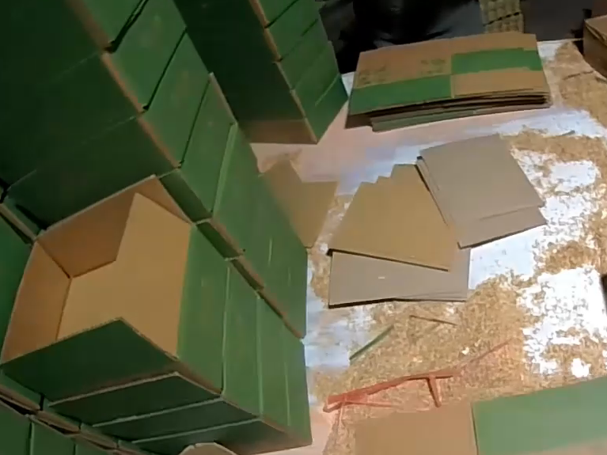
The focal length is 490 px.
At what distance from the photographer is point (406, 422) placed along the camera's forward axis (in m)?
0.68

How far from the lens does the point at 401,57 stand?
1154 millimetres

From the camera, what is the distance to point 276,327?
0.77 m

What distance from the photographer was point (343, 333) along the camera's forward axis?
0.83 m

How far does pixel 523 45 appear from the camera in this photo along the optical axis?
1.07m

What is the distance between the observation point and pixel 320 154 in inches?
45.70

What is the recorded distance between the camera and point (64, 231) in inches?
24.36

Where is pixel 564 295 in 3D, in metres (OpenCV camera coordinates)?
(0.427, 0.107, 0.712)

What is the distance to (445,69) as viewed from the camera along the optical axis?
3.637ft

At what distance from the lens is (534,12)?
266.0cm
